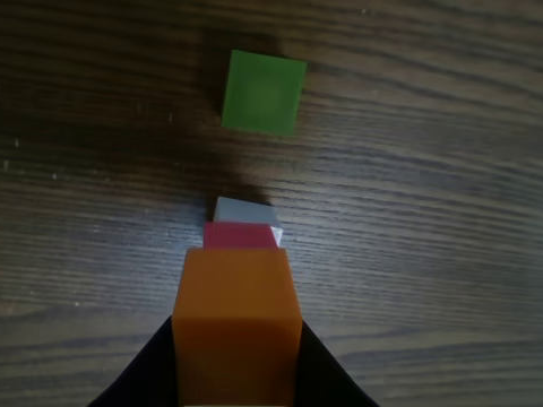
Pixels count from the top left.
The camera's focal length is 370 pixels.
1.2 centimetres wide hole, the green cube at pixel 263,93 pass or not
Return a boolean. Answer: False
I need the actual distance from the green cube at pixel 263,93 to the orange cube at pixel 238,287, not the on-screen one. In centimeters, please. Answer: 7.3
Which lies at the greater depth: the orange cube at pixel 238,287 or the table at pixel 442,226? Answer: table
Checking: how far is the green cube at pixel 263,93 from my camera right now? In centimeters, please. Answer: 12.6
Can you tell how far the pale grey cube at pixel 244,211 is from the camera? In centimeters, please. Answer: 15.7
